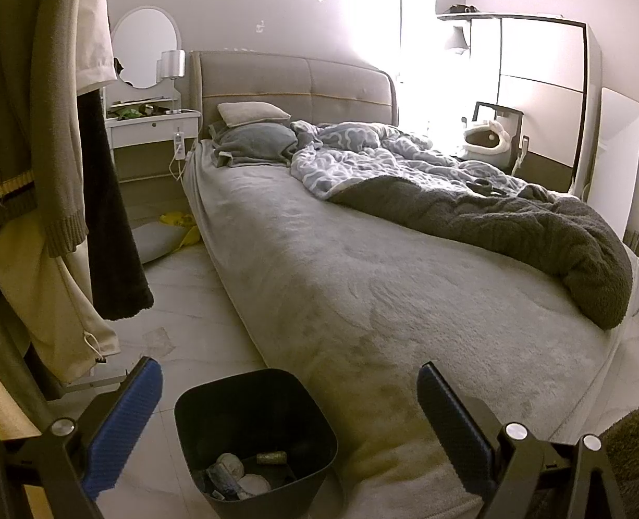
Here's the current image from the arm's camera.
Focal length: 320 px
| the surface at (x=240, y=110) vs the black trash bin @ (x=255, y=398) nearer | The black trash bin @ (x=255, y=398) |
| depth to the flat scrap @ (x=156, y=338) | 0.94 m |
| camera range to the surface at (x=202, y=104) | 1.60 m |
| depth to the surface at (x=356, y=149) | 1.73 m |
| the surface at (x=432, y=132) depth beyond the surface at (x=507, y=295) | 2.04 m |
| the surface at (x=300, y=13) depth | 1.78 m |
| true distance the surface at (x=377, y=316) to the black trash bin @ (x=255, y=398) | 0.27 m |
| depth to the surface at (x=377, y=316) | 0.46 m |
